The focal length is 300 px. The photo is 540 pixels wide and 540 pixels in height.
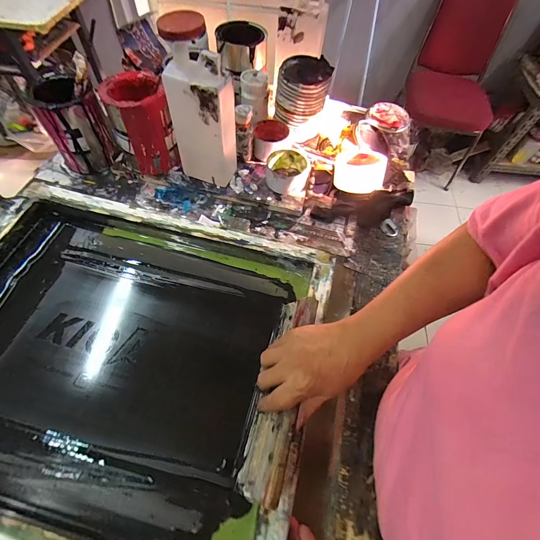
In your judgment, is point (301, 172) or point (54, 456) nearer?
point (54, 456)

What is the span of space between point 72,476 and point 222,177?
50.4 centimetres

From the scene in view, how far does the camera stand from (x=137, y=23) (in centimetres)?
54.2

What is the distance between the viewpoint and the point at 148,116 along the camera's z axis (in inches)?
19.92

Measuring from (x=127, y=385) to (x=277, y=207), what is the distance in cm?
39.3

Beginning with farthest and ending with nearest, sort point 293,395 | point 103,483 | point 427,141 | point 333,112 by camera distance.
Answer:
point 427,141 → point 333,112 → point 103,483 → point 293,395

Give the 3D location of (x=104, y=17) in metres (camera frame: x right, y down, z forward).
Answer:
(-0.851, -1.296, 1.529)

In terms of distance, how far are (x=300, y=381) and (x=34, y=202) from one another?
53.7 centimetres

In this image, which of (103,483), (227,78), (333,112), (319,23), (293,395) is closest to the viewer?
(293,395)

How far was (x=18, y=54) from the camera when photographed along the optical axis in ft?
3.868

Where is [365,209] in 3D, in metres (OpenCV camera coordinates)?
(0.195, -0.123, 0.610)

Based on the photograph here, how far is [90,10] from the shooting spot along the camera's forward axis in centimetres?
147.4

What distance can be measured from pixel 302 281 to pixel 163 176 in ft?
1.167

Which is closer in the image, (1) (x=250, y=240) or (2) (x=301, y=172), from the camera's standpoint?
(1) (x=250, y=240)

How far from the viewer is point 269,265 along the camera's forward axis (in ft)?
1.715

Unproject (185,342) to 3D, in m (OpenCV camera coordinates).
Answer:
(-0.130, 0.111, 0.457)

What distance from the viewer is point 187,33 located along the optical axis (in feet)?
1.992

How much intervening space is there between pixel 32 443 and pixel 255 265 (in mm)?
386

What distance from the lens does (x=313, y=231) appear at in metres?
0.571

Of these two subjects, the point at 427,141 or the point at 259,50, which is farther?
the point at 427,141

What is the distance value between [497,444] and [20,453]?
0.506m

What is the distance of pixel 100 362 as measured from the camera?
1.394 feet

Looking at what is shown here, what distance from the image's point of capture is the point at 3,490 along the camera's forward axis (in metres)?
0.350
